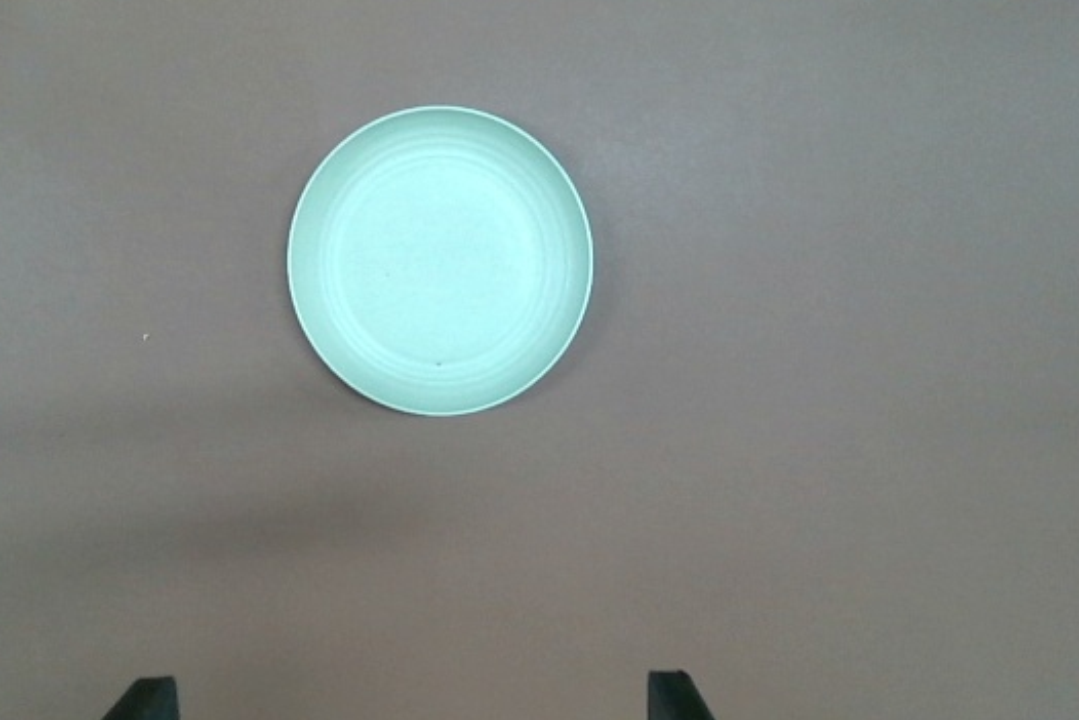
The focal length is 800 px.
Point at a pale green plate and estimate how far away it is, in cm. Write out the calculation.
Location: (442, 247)
Endpoints: (440, 107), (440, 415)
Size in the image = 415 - 107 = 308 px
Real size ≈ 22.5 cm
Depth = focal length × real size / size in the image = 800 × 22.5 / 308 = 58.4 cm
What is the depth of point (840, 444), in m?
0.633
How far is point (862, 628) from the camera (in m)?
0.661
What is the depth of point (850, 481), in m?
0.638
